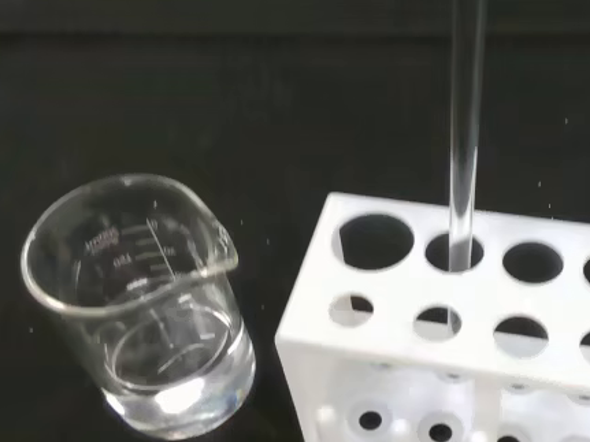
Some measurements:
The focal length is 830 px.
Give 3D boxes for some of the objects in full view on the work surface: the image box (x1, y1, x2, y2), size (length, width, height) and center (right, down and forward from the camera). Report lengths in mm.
- glass beaker: [21, 175, 255, 439]; [67, 65, 97]; [-56, 40, 348] mm

